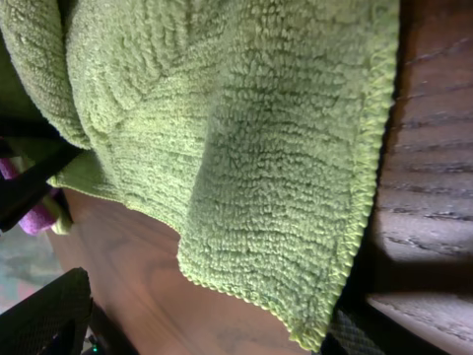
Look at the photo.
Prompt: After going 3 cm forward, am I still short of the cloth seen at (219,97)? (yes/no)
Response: no

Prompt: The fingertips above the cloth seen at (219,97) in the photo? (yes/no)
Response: no

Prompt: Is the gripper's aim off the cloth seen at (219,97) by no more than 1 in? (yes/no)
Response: no

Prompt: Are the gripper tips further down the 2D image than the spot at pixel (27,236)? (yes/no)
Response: yes

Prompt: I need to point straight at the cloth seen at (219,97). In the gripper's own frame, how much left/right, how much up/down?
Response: right: 0.6 cm, then up: 5.5 cm

